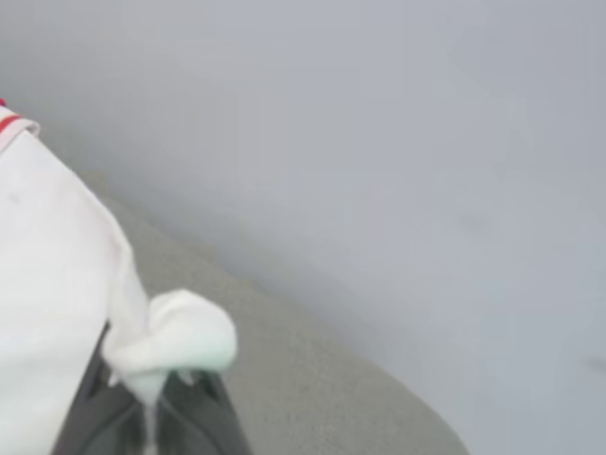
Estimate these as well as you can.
**Question:** Tell me the distance from the camera to the spot at pixel x=274, y=272. Tell me briefly.
**Answer:** It's roughly 608 millimeters from the lens.

**Question:** What's the distance from my viewpoint to the spot at pixel x=41, y=59? Tell me briefly.
**Answer:** The depth is 483 millimeters.

**Question:** How much distance separates the camera from the spot at pixel x=344, y=99? Tell me briefly.
**Answer:** Maybe 466 millimeters.

**Question:** From the camera, how far is the spot at pixel x=591, y=67? Tell me briefly.
**Answer:** The depth is 419 millimeters.

**Question:** What distance separates the spot at pixel x=230, y=44 from the camera? Tell me briefly.
**Answer:** 449 millimeters.

**Question:** From where the camera is, is the spot at pixel x=229, y=140 the more distant one compared to the spot at pixel x=233, y=6?
**Answer:** yep

**Question:** Using depth, how far is the spot at pixel x=344, y=99 from the spot at pixel x=274, y=272? Tell me briefly.
**Answer:** My estimate is 212 millimeters.

